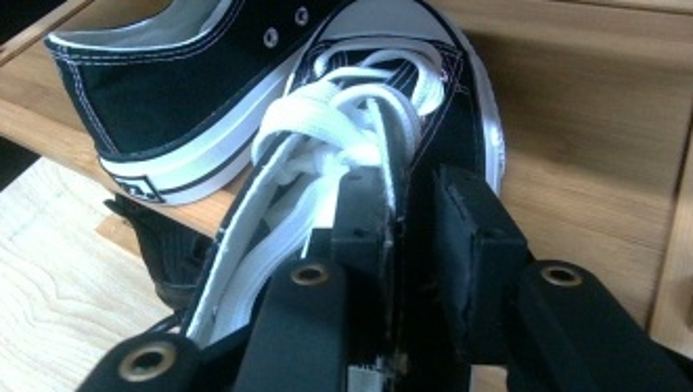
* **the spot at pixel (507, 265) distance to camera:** 0.076 m
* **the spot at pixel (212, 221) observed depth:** 0.202 m
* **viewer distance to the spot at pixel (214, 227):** 0.201 m
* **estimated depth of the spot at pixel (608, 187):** 0.173 m
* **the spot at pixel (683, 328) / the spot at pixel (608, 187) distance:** 0.058 m
